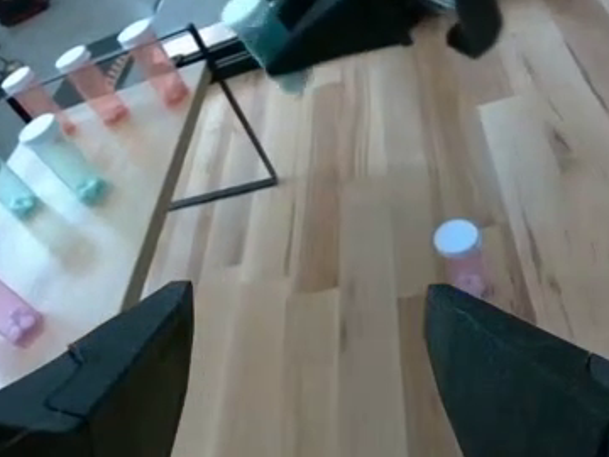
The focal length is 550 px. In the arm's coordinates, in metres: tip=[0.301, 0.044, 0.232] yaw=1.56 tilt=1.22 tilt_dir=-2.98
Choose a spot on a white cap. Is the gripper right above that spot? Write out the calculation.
White cap: pixel (455, 234)
Where the gripper would land: below the image
Gap right in the image: about 0.032 m
Gap up in the image: about 0.173 m
Image right, in the arm's axes = (cos(yaw), sin(yaw)) = (cos(1.56), sin(1.56)) = (0.011, 1.000)
Image up, in the arm's axes = (-sin(yaw), cos(yaw)) = (-1.000, 0.011)
Move = gap right * image right + gap up * image up = 0.032 * (0.011, 1.000) + 0.173 * (-1.000, 0.011) = (-0.173, 0.034) m
Goal = tip + move = (0.301, 0.044) + (-0.173, 0.034) = (0.128, 0.078) m
Length of the move = sqrt((-0.173)^2 + 0.034^2) = 0.176 m
Lined up (within 0.02 m)? 0.176 >= 0.02, so no
